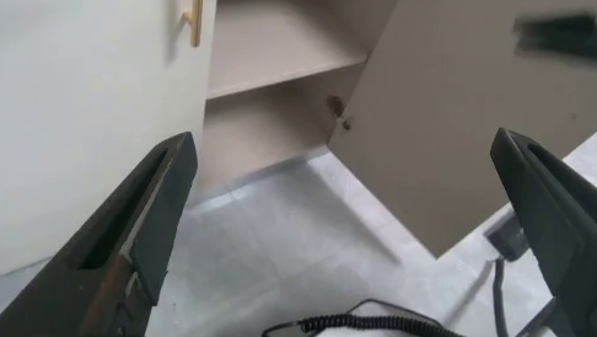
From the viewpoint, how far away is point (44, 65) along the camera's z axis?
405mm

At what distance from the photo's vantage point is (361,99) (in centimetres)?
88.6

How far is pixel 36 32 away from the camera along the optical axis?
0.375 meters

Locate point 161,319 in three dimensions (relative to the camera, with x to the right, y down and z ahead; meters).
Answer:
(-0.271, 0.299, 0.810)

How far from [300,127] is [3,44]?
29.01 inches

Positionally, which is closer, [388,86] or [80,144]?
[80,144]

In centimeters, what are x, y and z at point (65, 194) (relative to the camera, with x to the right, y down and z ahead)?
(-31.8, 3.6, 56.2)

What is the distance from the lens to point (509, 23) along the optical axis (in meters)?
0.586

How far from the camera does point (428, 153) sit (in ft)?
2.652

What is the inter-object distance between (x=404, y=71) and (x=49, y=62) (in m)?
0.592

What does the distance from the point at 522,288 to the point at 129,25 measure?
1.125 metres

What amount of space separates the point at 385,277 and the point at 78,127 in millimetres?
764

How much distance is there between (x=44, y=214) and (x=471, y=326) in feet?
3.137

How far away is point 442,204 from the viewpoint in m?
0.836

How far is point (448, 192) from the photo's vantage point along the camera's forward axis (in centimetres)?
80.9

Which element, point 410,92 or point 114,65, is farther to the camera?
point 410,92

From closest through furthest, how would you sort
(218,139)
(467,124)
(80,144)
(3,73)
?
(3,73) < (80,144) < (467,124) < (218,139)

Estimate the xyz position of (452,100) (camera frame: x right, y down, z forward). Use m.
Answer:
(0.285, -0.126, 0.722)

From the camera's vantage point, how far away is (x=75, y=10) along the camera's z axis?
38.0 cm

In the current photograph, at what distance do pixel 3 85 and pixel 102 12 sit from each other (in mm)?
118

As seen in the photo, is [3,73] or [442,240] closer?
[3,73]

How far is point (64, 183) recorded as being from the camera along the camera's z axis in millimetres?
544

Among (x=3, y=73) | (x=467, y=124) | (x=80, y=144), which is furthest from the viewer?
(x=467, y=124)
